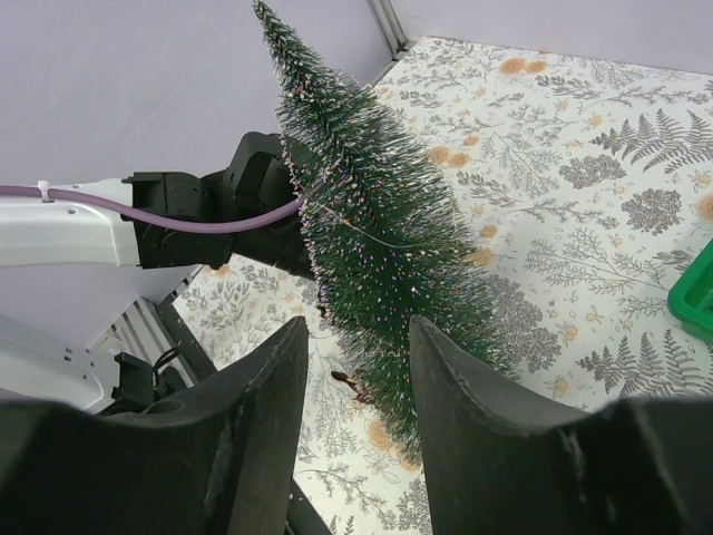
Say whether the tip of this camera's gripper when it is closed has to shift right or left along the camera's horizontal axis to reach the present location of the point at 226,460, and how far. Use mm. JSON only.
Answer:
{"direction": "left", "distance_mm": 18}

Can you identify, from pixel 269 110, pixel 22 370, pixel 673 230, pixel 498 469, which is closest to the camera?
pixel 498 469

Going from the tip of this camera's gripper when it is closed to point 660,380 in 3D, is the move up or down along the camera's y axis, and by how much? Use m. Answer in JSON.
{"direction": "down", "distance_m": 0.080}

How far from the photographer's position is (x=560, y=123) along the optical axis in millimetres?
600

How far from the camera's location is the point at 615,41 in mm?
590

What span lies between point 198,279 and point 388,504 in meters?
0.510

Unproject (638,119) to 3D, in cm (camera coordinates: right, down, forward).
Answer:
(35.3, -19.4, 54.8)

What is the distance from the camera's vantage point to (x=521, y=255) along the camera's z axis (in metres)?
0.523

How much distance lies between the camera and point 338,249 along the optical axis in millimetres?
245

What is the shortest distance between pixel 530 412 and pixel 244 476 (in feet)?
0.157

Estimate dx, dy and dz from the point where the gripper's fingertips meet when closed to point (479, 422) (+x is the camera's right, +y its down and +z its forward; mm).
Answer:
(19, 3, -86)

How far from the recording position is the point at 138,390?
0.526 metres

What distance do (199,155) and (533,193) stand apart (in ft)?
1.849

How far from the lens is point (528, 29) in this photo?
2.205ft

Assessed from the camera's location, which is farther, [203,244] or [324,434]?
[324,434]

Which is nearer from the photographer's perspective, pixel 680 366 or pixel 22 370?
pixel 680 366

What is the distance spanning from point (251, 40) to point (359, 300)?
0.663 metres

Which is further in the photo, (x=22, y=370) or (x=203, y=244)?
(x=22, y=370)

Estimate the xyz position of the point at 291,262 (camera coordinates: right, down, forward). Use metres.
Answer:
(-0.066, -0.009, 0.417)

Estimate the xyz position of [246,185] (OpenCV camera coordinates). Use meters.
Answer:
(-0.095, -0.072, 0.363)

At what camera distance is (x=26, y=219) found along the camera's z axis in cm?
32.4

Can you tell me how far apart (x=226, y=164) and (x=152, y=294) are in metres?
0.288

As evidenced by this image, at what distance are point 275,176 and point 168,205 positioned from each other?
3.52 inches

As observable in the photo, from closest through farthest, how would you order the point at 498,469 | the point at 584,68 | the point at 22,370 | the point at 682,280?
the point at 498,469
the point at 682,280
the point at 22,370
the point at 584,68

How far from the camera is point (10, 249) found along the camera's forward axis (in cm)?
32.9

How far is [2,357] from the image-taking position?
1.328 ft

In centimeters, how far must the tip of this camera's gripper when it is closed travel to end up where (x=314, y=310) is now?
47.8
